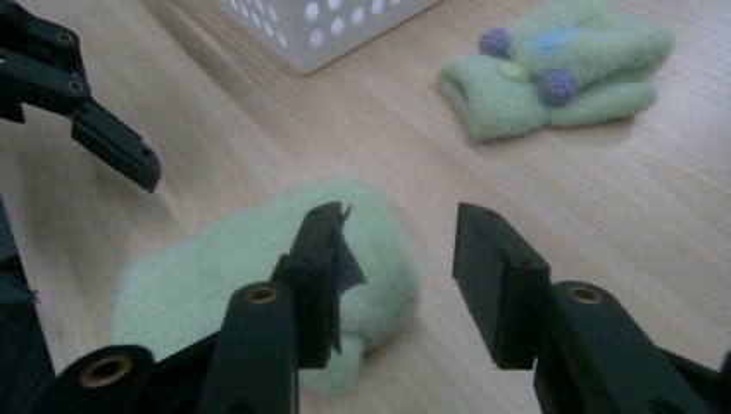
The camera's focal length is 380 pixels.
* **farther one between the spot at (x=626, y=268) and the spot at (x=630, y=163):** The spot at (x=630, y=163)
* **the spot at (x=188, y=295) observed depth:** 135mm
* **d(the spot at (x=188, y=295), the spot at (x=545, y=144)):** 176mm
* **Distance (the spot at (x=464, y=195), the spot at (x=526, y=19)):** 122mm
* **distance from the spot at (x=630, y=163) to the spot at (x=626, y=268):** 57mm
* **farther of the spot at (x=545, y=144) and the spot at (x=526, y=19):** The spot at (x=526, y=19)
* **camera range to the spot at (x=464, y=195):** 175mm
